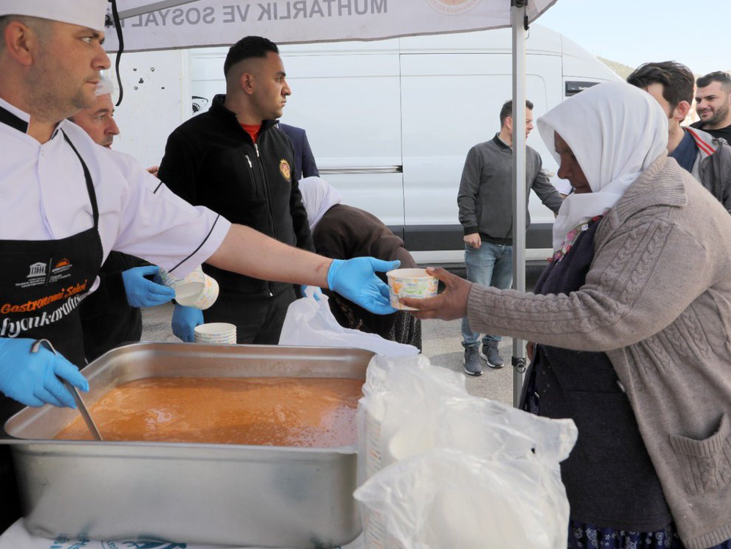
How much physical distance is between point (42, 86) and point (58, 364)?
0.64 m

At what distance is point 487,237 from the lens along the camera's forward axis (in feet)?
17.3

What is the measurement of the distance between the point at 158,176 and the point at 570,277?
7.42ft

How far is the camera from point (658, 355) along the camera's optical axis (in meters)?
1.62

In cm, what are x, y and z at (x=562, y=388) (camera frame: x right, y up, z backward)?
(55, -32, -179)

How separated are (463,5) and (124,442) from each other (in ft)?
8.17

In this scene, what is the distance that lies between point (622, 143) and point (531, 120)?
12.8 ft

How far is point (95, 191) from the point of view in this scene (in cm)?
158

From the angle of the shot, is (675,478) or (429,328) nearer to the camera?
(675,478)

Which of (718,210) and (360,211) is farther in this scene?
(360,211)

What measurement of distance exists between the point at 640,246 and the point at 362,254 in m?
1.76

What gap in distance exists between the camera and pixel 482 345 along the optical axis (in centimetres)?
527

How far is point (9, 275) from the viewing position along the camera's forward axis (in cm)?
136

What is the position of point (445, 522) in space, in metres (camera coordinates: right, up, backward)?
(0.10, -0.31, -0.80)

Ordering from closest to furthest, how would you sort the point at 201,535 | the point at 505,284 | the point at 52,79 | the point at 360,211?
the point at 201,535 → the point at 52,79 → the point at 360,211 → the point at 505,284

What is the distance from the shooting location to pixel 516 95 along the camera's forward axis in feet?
9.27

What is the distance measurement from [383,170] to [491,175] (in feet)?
4.03

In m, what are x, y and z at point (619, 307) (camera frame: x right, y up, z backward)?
(0.61, -0.08, -1.55)

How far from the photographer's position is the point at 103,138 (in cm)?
262

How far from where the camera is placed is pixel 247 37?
3.16m

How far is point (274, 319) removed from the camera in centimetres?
332

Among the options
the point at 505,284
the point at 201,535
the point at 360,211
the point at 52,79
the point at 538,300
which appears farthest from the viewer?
the point at 505,284

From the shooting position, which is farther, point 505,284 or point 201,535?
point 505,284
